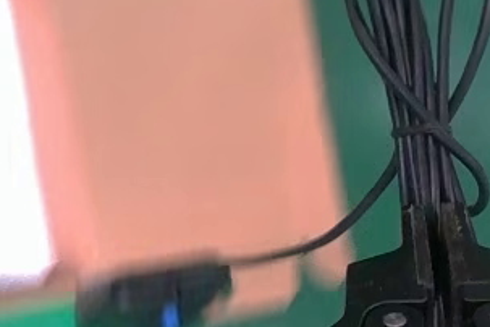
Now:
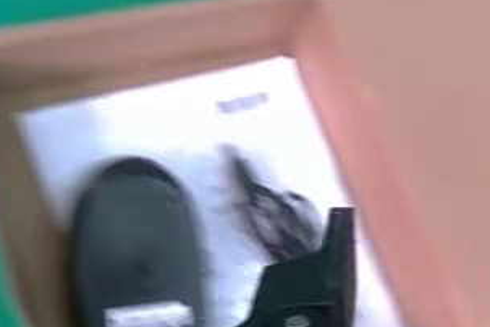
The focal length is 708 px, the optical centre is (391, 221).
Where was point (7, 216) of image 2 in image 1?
out of view
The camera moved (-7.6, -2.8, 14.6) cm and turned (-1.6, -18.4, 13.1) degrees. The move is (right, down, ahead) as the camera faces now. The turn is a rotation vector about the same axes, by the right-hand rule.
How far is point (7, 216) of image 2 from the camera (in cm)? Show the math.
In image 1: out of view, so can't triangulate
Estimated depth ≈ 32.2 cm
